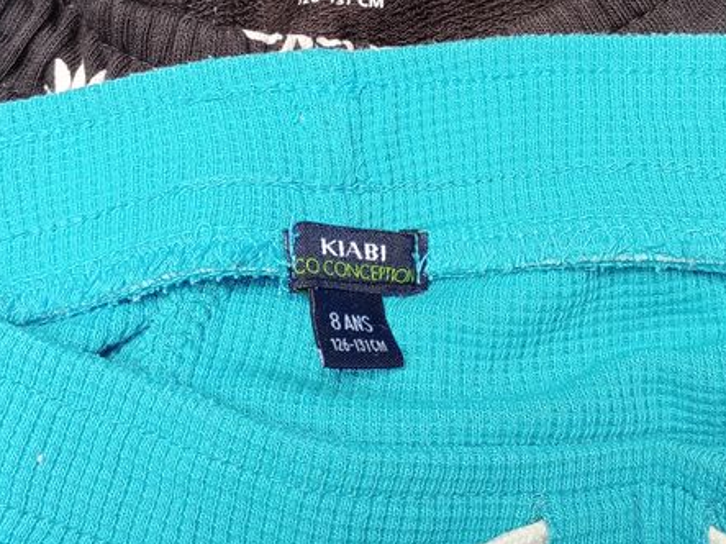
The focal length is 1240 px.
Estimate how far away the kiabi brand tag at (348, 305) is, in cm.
27.8
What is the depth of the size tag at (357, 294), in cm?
27.8
